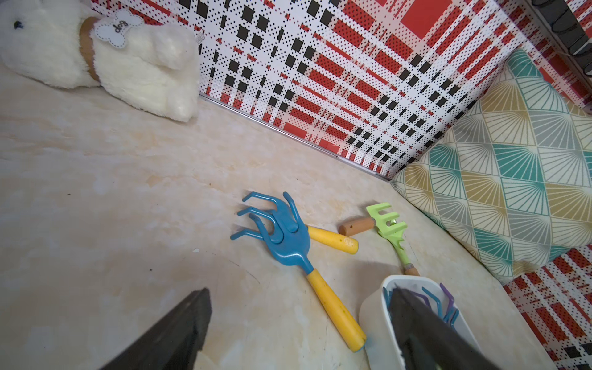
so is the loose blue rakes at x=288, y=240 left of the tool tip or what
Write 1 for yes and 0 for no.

1

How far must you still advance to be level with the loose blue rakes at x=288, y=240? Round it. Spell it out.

Seventeen centimetres.

